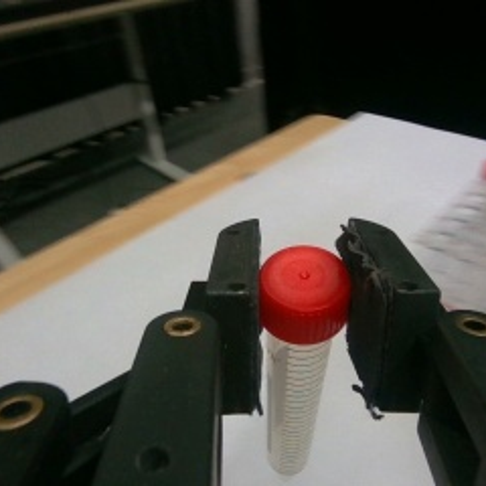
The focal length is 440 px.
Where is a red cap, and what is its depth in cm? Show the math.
Location: (304, 286)
Edges: (304, 246), (304, 343)
Apparent size = 343 - 246 = 97 px
Physical size ~ 2.1 cm
Depth = focal length * physical size / apparent size = 440 * 2.1 / 97 = 9.5 cm
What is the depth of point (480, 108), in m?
1.030
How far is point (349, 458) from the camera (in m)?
0.276
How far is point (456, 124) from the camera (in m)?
1.096
